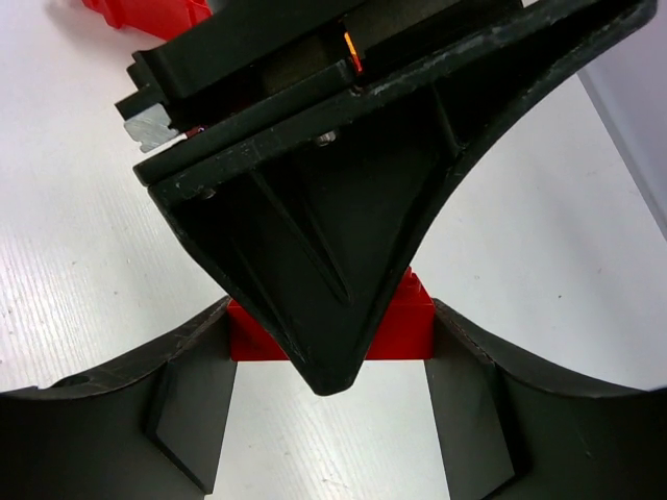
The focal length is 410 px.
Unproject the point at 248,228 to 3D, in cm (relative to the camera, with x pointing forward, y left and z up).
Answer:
(10.2, 2.0, 0.5)

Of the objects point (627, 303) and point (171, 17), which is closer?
point (171, 17)

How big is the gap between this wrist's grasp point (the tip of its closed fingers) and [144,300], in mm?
220

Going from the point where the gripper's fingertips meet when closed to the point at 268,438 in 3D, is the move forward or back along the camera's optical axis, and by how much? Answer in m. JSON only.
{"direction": "forward", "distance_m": 0.161}

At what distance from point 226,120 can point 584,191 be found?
1.417 ft

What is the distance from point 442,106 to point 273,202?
0.041 metres

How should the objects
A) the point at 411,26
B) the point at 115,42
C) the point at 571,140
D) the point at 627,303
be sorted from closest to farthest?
the point at 411,26 → the point at 115,42 → the point at 627,303 → the point at 571,140

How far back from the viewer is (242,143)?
80 mm

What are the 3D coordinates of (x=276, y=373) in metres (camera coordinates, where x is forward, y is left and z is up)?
(0.321, 0.041, -0.098)

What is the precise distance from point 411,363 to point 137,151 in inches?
12.53

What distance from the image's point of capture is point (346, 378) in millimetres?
126

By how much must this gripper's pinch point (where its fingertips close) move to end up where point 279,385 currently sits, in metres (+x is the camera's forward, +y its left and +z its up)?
(0.170, 0.039, -0.086)

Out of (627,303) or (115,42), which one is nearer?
(115,42)

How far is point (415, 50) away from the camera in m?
0.080

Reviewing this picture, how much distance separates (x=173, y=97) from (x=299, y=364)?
80mm

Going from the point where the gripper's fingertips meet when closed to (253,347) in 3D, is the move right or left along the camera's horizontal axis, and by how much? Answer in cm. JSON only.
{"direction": "left", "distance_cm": 2.0}

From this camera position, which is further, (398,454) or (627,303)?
(627,303)

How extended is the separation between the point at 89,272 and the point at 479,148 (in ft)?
1.039

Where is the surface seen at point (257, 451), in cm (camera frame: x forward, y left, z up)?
(30.4, 5.4, -15.2)

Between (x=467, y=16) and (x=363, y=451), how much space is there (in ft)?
1.041

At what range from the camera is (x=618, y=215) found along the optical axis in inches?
16.16

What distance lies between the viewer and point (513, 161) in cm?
40.1

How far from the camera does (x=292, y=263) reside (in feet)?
0.347

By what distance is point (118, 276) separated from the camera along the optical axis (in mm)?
316

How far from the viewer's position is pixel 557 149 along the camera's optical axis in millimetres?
414

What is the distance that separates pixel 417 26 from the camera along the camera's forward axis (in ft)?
0.258

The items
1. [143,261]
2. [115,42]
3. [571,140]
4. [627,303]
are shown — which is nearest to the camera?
[143,261]
